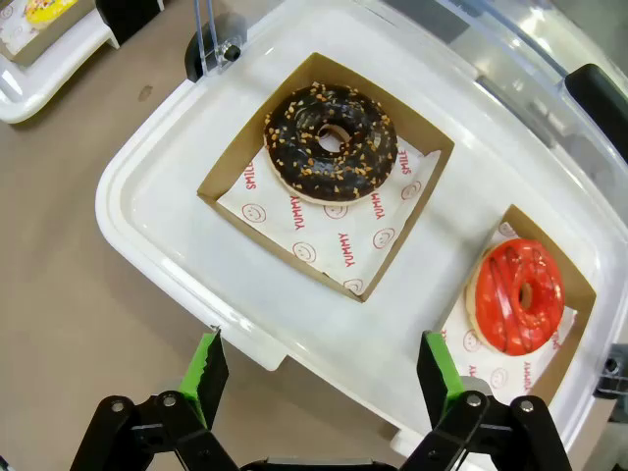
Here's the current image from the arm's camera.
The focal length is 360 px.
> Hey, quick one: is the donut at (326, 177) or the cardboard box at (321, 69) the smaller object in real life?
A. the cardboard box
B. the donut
B. the donut
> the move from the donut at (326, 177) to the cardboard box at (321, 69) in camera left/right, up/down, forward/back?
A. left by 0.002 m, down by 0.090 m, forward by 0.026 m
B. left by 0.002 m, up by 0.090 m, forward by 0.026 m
B. left by 0.002 m, up by 0.090 m, forward by 0.026 m
